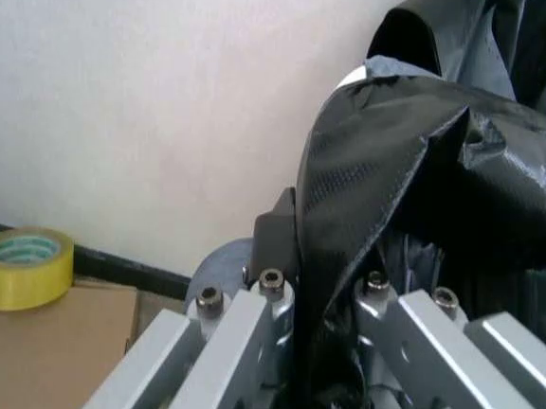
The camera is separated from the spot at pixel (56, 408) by 37.4 cm.
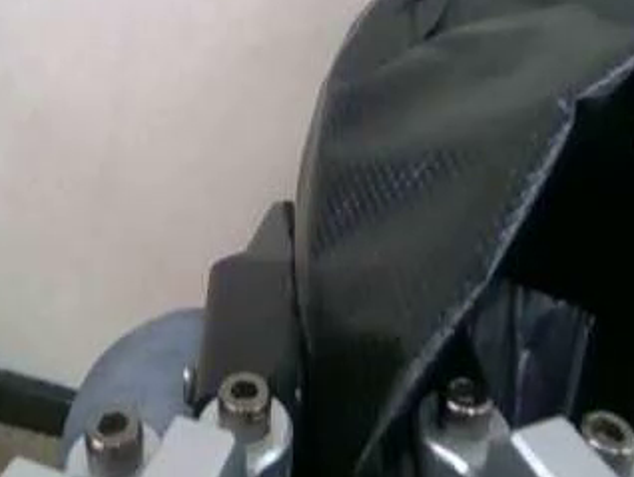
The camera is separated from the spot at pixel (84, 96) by 39.0 cm.
